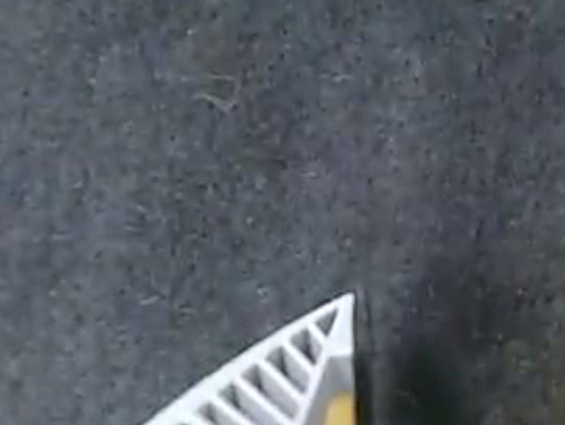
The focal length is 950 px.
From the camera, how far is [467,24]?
0.14m

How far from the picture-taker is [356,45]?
0.14 metres

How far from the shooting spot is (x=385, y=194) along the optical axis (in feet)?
0.46

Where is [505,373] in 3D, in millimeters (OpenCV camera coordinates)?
(32, 23, 135)

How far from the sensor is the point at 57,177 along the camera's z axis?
15.3cm

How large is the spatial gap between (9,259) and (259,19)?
2.09 inches

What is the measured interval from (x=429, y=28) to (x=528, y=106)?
1.9 centimetres

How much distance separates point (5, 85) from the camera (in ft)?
0.51

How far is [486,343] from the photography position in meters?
0.14

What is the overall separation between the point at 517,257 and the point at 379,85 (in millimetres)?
33

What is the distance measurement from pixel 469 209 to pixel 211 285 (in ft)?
0.13

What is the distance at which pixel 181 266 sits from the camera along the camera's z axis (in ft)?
0.48

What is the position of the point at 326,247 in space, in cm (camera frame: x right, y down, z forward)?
(0.7, 0.5, 14.2)

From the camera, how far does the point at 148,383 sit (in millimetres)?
148

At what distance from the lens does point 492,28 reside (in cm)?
13.8

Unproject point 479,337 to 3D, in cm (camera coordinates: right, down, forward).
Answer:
(2.8, 1.8, 13.6)

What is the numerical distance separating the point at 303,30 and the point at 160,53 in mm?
23
